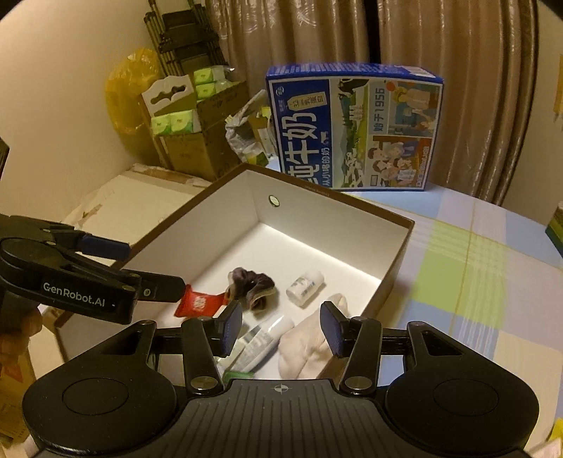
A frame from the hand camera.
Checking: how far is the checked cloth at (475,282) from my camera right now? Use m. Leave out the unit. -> 0.305
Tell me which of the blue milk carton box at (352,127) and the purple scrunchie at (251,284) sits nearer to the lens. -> purple scrunchie
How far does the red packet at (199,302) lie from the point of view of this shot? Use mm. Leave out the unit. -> 318
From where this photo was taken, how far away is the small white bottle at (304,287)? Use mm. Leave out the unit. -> 318
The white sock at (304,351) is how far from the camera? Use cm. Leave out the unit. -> 23.2
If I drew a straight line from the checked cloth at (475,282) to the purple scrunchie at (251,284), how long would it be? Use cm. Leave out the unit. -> 32.0
